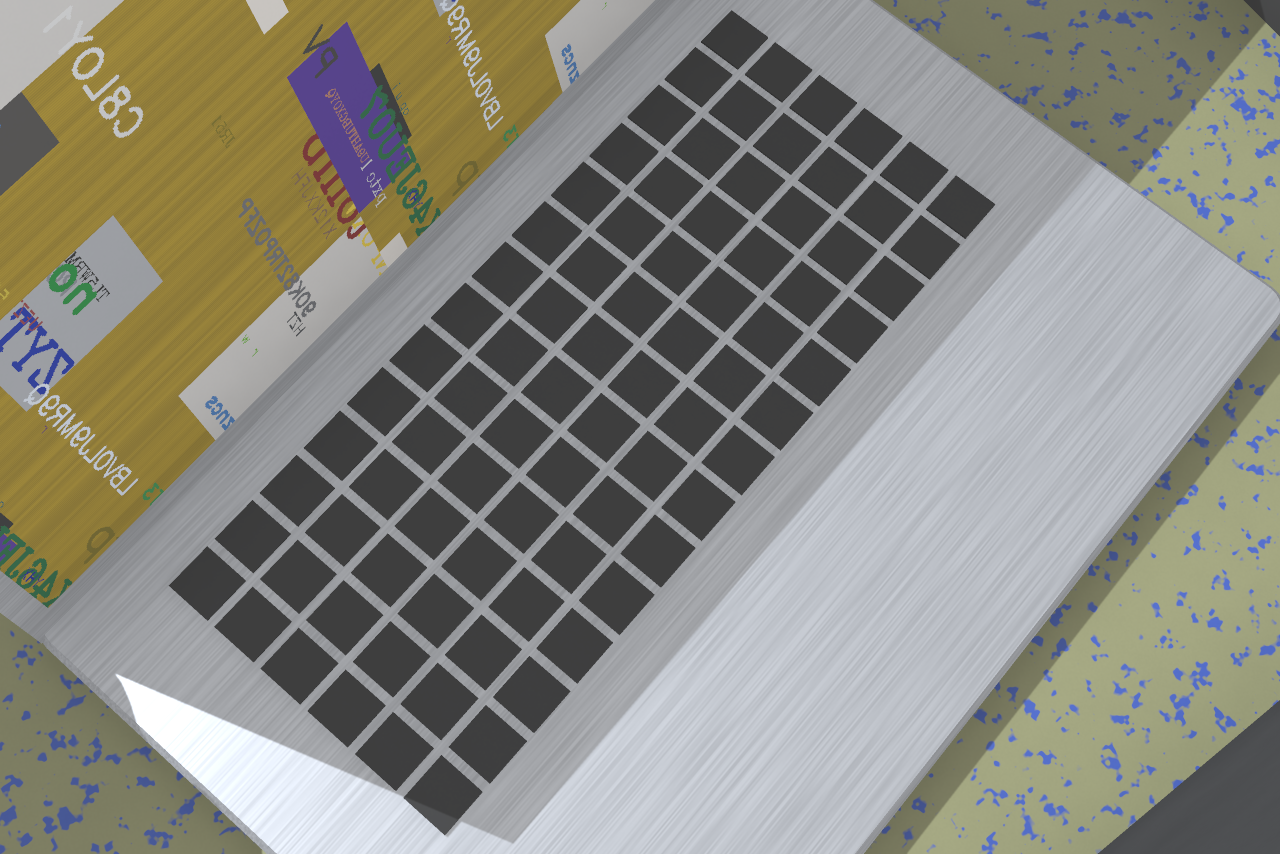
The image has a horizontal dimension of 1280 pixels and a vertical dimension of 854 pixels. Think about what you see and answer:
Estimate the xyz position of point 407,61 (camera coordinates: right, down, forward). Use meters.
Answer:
(-0.066, -0.104, 0.474)

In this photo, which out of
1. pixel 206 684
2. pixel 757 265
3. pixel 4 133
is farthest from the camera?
pixel 757 265

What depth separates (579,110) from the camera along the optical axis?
21.64 inches

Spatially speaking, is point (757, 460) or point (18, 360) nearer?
point (18, 360)

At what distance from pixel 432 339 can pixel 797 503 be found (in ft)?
0.41

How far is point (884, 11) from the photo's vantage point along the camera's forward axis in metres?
0.56

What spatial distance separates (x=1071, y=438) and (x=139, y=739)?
0.971 feet

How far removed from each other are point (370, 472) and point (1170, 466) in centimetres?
25.0

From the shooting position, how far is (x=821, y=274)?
532 millimetres

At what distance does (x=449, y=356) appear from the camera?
51.9cm

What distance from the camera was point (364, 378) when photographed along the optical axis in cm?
51.7

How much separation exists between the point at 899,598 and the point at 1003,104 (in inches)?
6.83

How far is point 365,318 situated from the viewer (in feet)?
1.72

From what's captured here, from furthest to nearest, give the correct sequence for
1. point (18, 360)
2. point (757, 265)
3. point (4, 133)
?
1. point (757, 265)
2. point (18, 360)
3. point (4, 133)

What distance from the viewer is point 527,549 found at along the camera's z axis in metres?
0.50

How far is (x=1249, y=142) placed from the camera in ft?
1.85

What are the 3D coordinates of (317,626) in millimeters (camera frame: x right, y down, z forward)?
(-95, 59, 490)

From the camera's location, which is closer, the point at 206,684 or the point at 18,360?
the point at 18,360

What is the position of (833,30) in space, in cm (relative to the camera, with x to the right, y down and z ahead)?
(6.5, -13.4, 56.2)

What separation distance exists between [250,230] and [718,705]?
0.19m

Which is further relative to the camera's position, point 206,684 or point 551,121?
point 551,121

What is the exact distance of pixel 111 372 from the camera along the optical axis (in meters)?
0.45

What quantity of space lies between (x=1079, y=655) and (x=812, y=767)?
92mm
